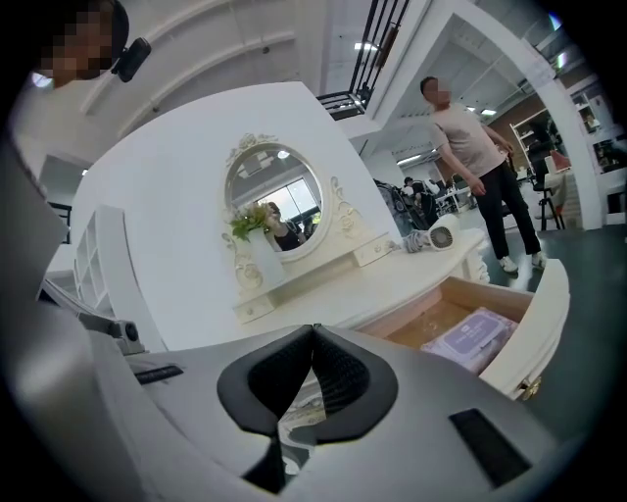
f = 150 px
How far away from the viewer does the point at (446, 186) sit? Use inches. It's roughly 155.1 inches from the lens.
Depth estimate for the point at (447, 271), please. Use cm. Approximately 24.5 centimeters.
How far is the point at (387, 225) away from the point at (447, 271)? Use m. The distance is about 0.473 meters.
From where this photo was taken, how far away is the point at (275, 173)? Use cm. I'd say 68.1 centimeters.
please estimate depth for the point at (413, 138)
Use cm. Close to 305.7 centimeters.
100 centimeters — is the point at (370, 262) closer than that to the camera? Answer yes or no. yes
